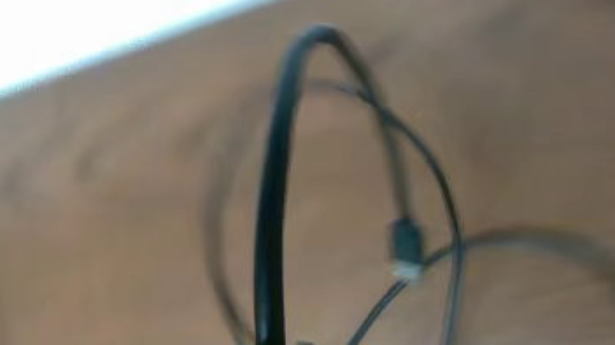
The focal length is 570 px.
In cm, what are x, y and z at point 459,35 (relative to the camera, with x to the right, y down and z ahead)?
(9.4, -8.5, 36.7)

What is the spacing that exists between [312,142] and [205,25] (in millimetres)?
138

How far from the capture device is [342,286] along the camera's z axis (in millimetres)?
362

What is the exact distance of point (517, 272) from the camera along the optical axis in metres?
0.33

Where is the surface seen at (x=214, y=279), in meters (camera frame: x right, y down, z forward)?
(-0.066, 0.076, 0.397)

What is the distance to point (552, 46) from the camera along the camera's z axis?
1.132 ft

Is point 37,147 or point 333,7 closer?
point 333,7

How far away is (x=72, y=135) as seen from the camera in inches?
18.76

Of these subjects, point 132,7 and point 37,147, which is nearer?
point 132,7

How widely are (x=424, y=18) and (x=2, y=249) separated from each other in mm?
398

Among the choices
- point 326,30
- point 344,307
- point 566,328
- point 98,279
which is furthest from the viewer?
point 98,279

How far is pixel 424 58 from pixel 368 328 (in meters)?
0.17

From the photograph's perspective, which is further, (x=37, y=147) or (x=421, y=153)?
(x=37, y=147)

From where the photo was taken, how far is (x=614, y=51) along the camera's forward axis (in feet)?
1.09

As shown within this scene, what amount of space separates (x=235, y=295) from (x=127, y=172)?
139 mm

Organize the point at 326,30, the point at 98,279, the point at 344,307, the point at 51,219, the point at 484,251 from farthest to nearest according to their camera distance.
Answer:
the point at 51,219 > the point at 98,279 > the point at 326,30 > the point at 344,307 > the point at 484,251

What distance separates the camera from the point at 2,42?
45.5cm

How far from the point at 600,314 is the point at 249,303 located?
20.8 cm

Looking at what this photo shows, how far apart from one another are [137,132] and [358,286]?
8.59 inches

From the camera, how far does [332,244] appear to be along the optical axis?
37.0 cm

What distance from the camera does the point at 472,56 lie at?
36.2cm

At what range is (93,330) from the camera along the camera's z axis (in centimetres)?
42.8

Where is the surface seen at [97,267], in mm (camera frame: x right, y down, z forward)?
(-168, 75, 438)
